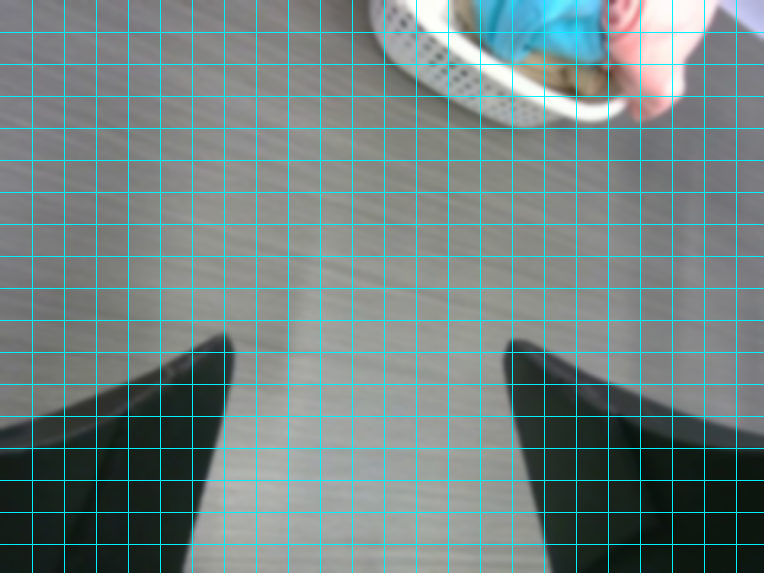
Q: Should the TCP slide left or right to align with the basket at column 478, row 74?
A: right
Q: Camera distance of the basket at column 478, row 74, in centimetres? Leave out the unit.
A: 33.8
